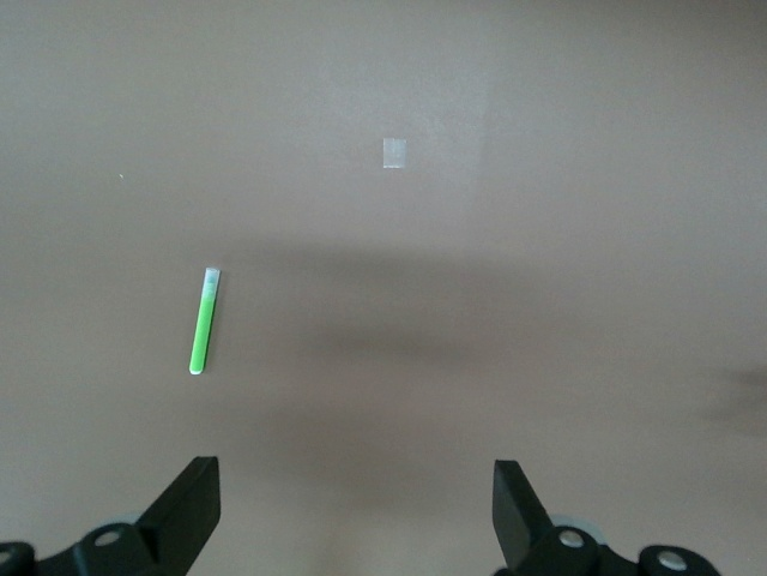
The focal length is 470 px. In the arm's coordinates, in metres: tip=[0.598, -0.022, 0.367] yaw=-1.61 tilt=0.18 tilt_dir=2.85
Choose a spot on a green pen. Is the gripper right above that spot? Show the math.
Green pen: at (211, 275)
Spot straight below the gripper: (392, 261)
Gap right in the image ≈ -0.209 m
Gap up in the image ≈ -0.012 m
Image right, in the arm's axes = (cos(yaw), sin(yaw)) = (cos(-1.61), sin(-1.61)) = (-0.039, -0.999)
Image up, in the arm's axes = (-sin(yaw), cos(yaw)) = (0.999, -0.039)
Move = gap right × image right + gap up × image up = -0.209 × (-0.039, -0.999) + (-0.012) × (0.999, -0.039) = (-0.004, 0.209) m
New position = tip + move = (0.598, -0.022) + (-0.004, 0.209) = (0.594, 0.187) m
Distance to move = √((-0.004)² + 0.209²) = 0.209 m
Lined up (within 0.02 m)? 0.209 ≥ 0.02, so no
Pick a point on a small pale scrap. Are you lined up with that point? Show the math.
Small pale scrap: at (396, 147)
Spot straight below the gripper: (392, 261)
Gap right in the image ≈ 0.006 m
Gap up in the image ≈ 0.123 m
Image right, in the arm's axes = (cos(yaw), sin(yaw)) = (cos(-1.61), sin(-1.61)) = (-0.039, -0.999)
Image up, in the arm's axes = (-sin(yaw), cos(yaw)) = (0.999, -0.039)
Move = gap right × image right + gap up × image up = 0.006 × (-0.039, -0.999) + 0.123 × (0.999, -0.039) = (0.123, -0.011) m
New position = tip + move = (0.598, -0.022) + (0.123, -0.011) = (0.721, -0.033) m
Distance to move = √(0.123² + (-0.011)²) = 0.123 m
Lined up (within 0.02 m)? 0.123 ≥ 0.02, so no
